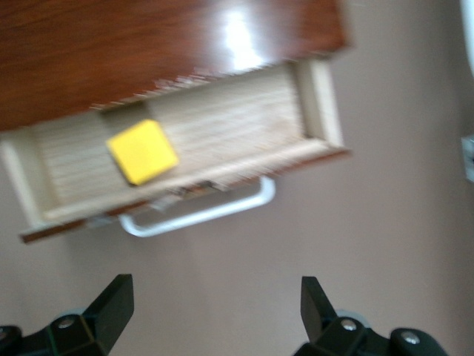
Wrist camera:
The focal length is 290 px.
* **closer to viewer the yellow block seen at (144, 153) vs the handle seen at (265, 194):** yellow block
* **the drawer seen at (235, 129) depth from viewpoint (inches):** 13.4
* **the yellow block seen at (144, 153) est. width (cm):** 5.3
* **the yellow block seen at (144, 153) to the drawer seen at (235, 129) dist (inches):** 4.4
